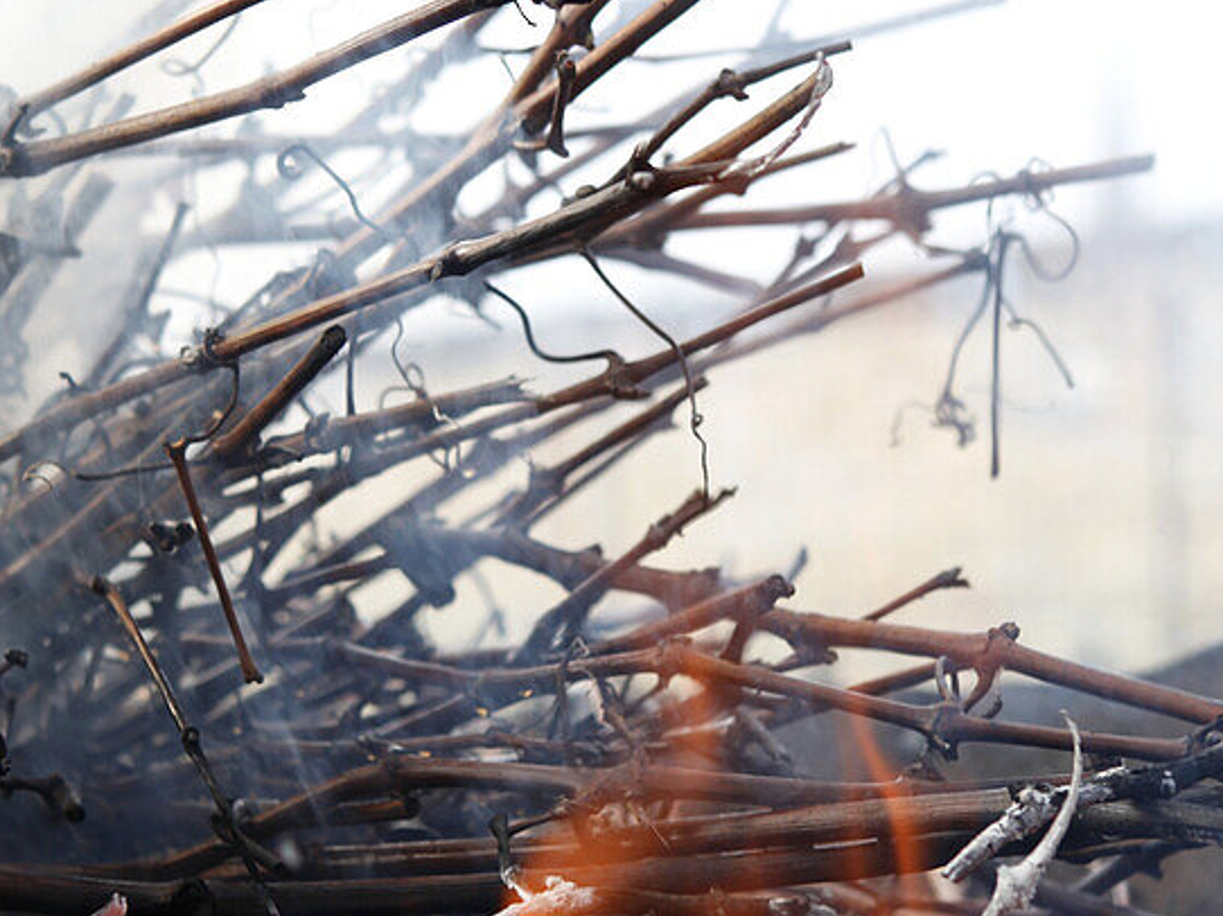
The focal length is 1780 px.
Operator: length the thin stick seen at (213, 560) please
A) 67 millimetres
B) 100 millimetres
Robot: B)
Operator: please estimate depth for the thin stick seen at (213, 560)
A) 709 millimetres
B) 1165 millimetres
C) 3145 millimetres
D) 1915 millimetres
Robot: A)
